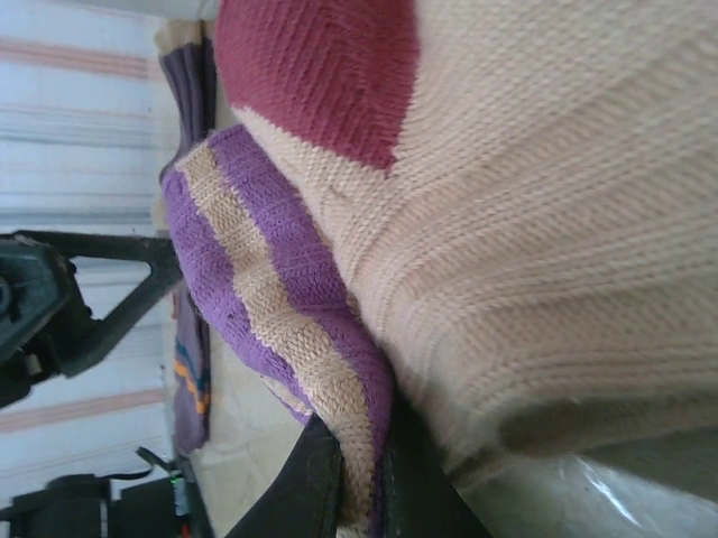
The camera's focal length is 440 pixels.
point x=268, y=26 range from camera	3 in.
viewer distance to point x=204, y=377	13 in.
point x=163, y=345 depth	28 in.
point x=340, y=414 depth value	3 in.
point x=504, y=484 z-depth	3 in.
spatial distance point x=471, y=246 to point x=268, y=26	2 in.
